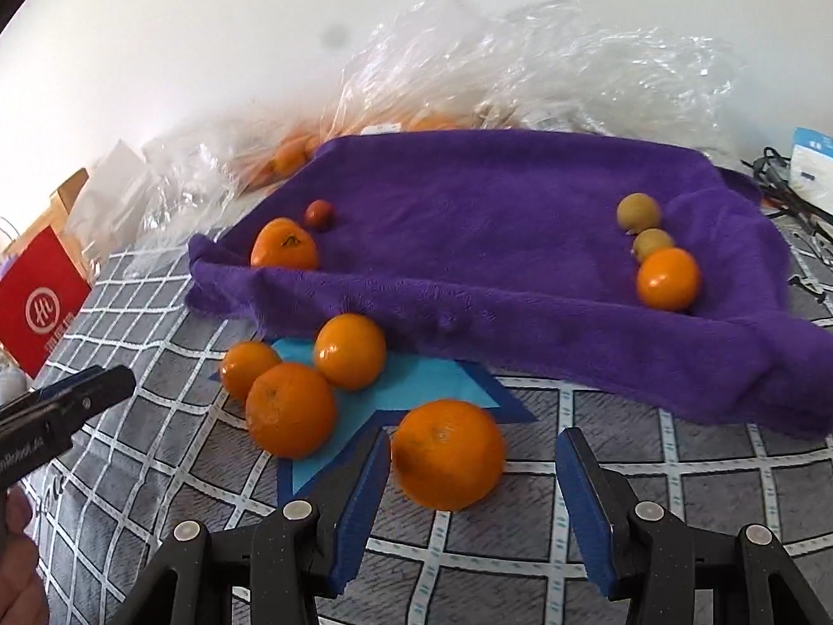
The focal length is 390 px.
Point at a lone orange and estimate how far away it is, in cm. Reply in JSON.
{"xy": [450, 453], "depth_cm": 12.0}
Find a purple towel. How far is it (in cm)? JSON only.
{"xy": [497, 236], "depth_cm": 23.6}
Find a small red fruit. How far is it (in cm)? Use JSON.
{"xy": [319, 214], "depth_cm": 25.9}
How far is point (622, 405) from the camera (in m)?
0.15
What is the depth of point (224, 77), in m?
0.40
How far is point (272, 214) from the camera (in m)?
0.26
